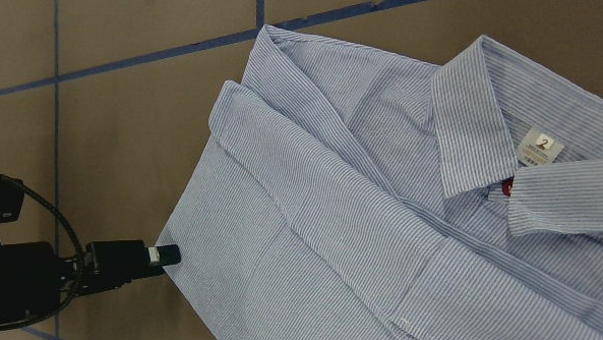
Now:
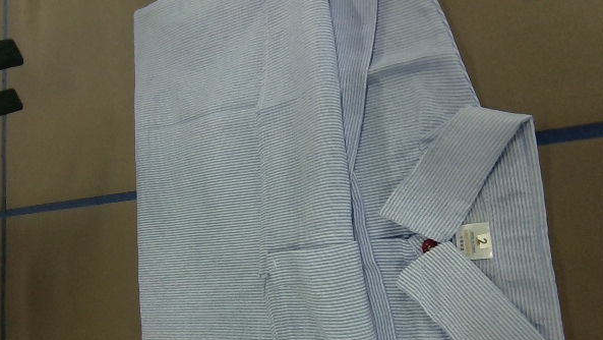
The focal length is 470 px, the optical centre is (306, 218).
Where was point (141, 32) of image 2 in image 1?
out of view
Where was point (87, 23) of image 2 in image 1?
out of view
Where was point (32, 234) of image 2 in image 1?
[81, 96]
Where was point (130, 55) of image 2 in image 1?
out of view
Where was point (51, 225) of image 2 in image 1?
[97, 87]
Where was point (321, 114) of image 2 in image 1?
out of view
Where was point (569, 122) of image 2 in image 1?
out of view
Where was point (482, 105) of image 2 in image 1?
out of view
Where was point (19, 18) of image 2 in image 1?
out of view
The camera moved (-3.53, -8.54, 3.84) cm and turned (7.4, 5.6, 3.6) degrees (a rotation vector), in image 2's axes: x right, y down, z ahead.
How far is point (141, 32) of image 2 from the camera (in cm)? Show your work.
In image 1: out of view, so can't triangulate
Depth by eye ≈ 51.6 cm
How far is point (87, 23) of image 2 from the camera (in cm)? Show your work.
In image 1: out of view, so can't triangulate
Depth by eye ≈ 56.8 cm
